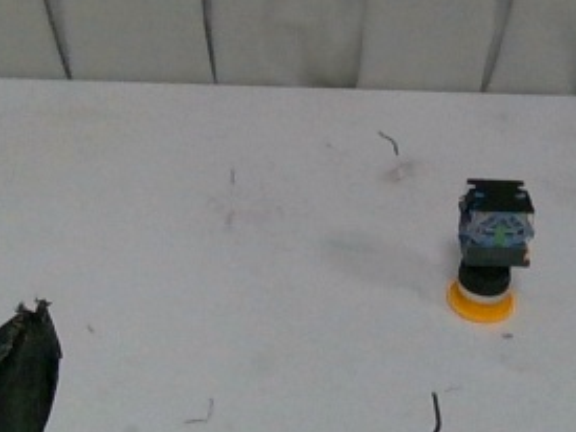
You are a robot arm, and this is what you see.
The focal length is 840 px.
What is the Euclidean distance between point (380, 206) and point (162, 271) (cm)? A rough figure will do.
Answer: 15 centimeters
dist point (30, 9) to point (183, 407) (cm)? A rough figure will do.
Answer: 37 centimeters
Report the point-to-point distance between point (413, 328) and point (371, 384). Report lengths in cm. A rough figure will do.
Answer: 5 centimeters
